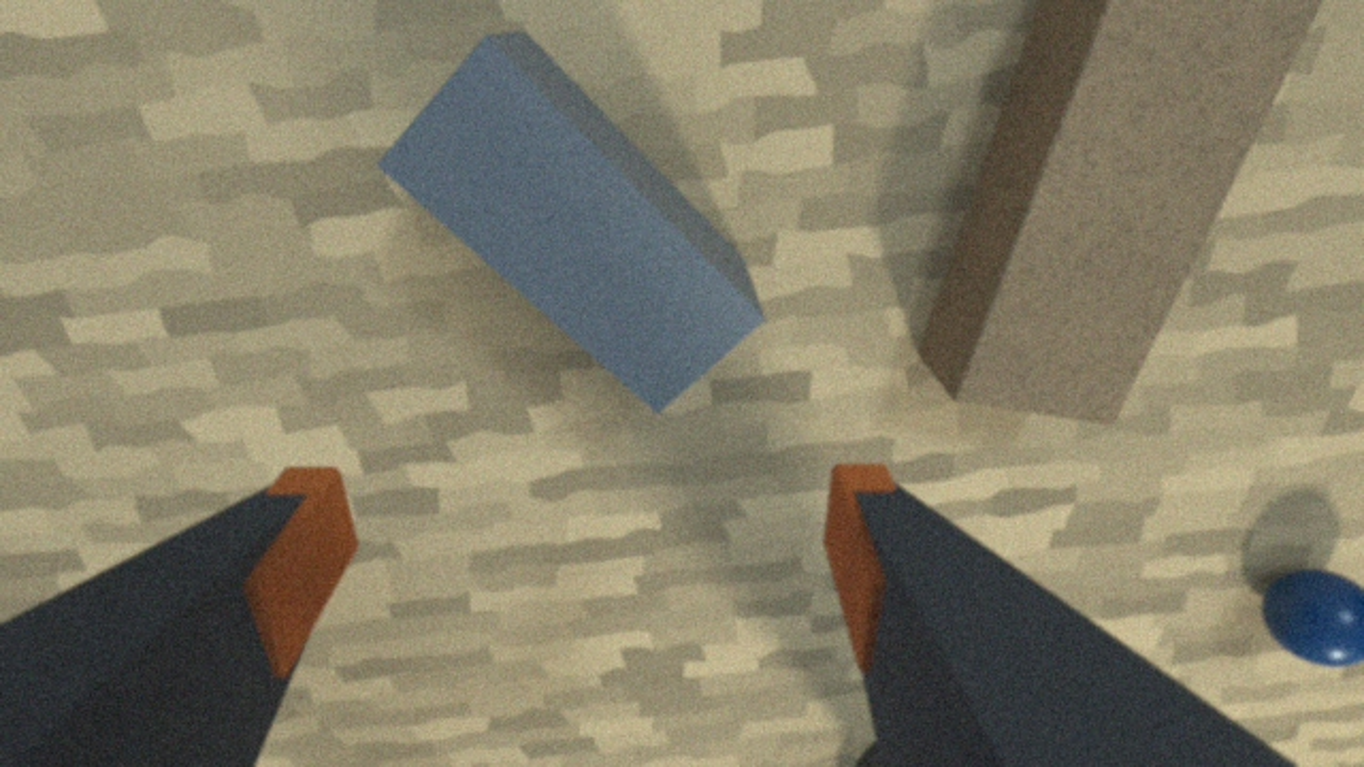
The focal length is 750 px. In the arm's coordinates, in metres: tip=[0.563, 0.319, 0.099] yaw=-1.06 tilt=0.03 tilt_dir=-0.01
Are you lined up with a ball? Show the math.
Ball: pixel (1316, 616)
Spot straight below the gripper: (616, 313)
Error right in the image ≈ 0.298 m
Error up in the image ≈ -0.156 m
Image right, in the arm's axes = (cos(yaw), sin(yaw)) = (cos(-1.06), sin(-1.06)) = (0.489, -0.872)
Image up, in the arm's axes = (-sin(yaw), cos(yaw)) = (0.872, 0.489)
Move = error right × image right + error up × image up = 0.298 × (0.489, -0.872) + (-0.156) × (0.872, 0.489) = (0.010, -0.336) m
New position = tip + move = (0.563, 0.319) + (0.010, -0.336) = (0.573, -0.017) m
Length of the move = √(0.010² + (-0.336)²) = 0.336 m
Lined up (within 0.02 m)? 0.336 ≥ 0.02, so no
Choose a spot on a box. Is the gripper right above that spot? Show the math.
Box: pixel (1102, 194)
Spot straight below the gripper: (616, 313)
Error right in the image ≈ 0.150 m
Error up in the image ≈ 0.030 m
Image right, in the arm's axes = (cos(yaw), sin(yaw)) = (cos(-1.06), sin(-1.06)) = (0.489, -0.872)
Image up, in the arm's axes = (-sin(yaw), cos(yaw)) = (0.872, 0.489)
Move = error right × image right + error up × image up = 0.150 × (0.489, -0.872) + 0.030 × (0.872, 0.489) = (0.100, -0.116) m
New position = tip + move = (0.563, 0.319) + (0.100, -0.116) = (0.663, 0.203) m
Length of the move = √(0.100² + (-0.116)²) = 0.153 m
Lined up (within 0.02 m)? 0.153 ≥ 0.02, so no
